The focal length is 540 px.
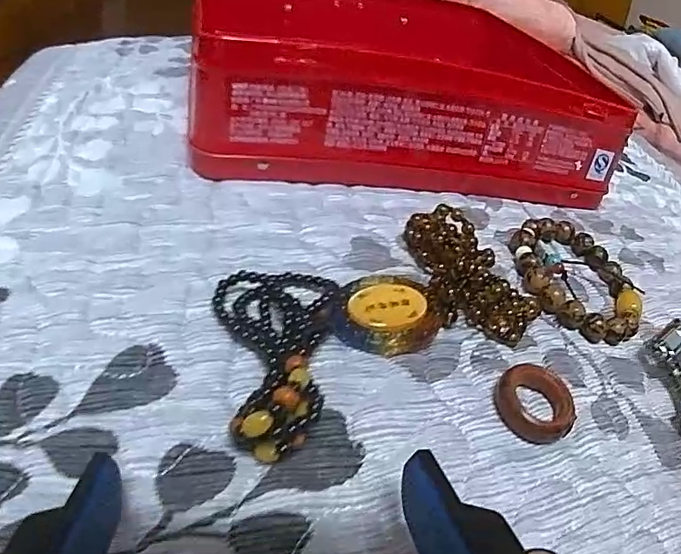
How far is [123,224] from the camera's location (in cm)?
20.6

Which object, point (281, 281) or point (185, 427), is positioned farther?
point (281, 281)

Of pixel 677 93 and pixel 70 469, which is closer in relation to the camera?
pixel 70 469

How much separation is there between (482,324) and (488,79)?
121 mm

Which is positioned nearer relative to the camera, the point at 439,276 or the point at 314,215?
the point at 439,276

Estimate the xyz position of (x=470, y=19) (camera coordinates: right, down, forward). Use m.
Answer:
(0.123, -0.231, 0.433)

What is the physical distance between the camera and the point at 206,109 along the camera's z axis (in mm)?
224

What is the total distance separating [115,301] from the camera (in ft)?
0.563

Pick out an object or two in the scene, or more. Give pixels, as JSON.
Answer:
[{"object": "dark bead necklace", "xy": [275, 351]}]

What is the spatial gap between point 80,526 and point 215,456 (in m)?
0.061

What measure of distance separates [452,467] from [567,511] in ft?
0.133

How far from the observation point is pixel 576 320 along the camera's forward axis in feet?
0.673

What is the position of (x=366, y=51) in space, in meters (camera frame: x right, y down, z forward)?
(0.014, -0.098, 0.219)

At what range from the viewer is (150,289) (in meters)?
0.179

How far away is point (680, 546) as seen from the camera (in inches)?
5.32

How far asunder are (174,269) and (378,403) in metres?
0.089

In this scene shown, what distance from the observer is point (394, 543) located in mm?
125

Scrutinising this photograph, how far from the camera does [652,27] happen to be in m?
2.038
